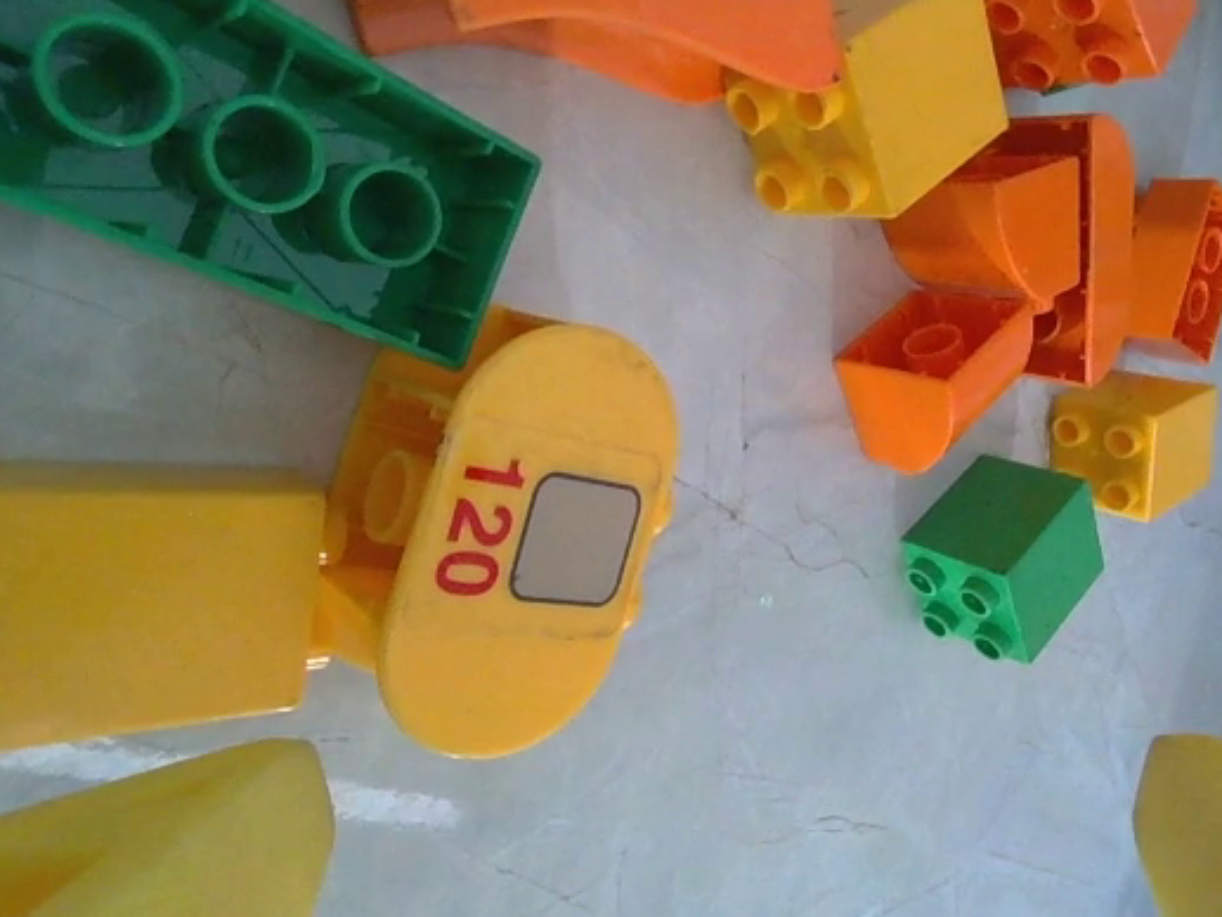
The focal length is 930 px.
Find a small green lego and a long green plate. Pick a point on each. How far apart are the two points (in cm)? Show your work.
Small green lego: at (1005, 554), depth ≈ 22.0 cm
Long green plate: at (218, 128), depth ≈ 10.8 cm
Gap in the image plane ≈ 14.2 cm
Depth gap = 22.0 - 10.8 = 11.2 cm
Distance = √(gap in the image plane² + depth gap²) = √(14.2² + 11.2²) = 18.1 cm
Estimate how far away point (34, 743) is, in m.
0.109
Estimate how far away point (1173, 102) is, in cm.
28.3
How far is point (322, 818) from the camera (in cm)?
9.3
